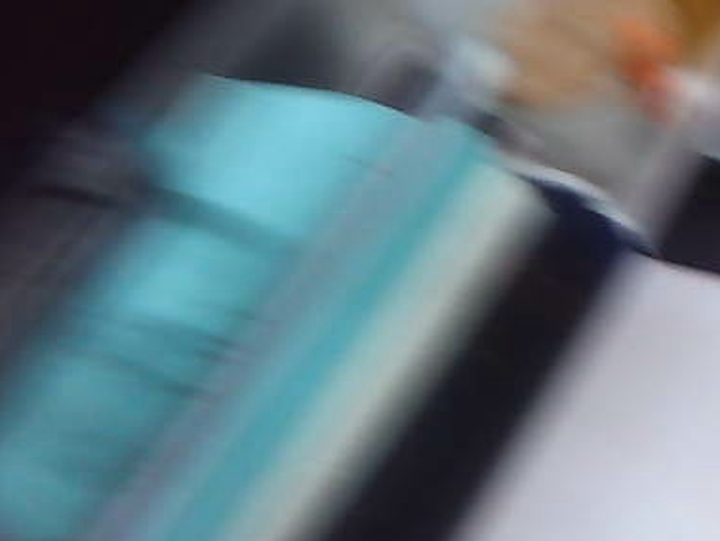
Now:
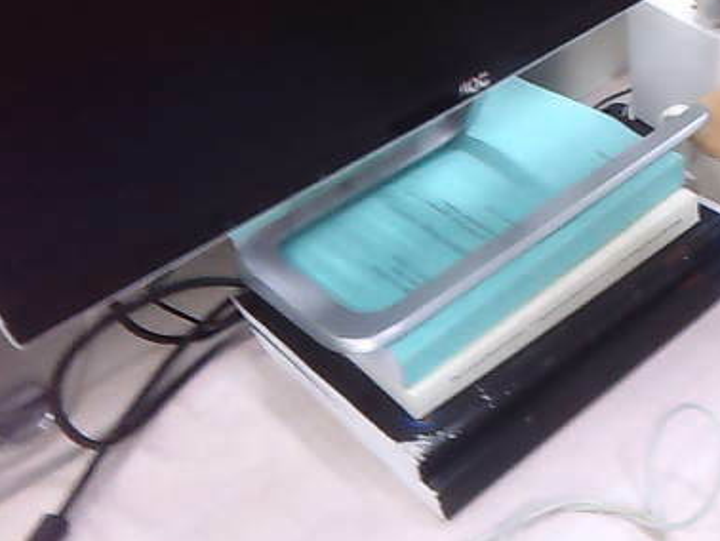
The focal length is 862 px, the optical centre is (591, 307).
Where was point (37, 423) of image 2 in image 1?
out of view
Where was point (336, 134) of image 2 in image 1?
out of view
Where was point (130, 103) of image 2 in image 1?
out of view
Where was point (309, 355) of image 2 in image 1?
out of view
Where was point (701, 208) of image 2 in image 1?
[534, 184]
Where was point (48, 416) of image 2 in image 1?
out of view
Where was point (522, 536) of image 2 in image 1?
out of view
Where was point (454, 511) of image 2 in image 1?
out of view
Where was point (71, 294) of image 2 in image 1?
out of view
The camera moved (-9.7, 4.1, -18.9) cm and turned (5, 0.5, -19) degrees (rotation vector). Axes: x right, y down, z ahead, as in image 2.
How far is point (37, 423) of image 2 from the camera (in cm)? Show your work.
Match in image 1: out of view, so can't triangulate
Depth ≈ 57.1 cm
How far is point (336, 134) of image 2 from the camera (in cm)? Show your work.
Match in image 1: out of view, so can't triangulate
Depth ≈ 44.9 cm
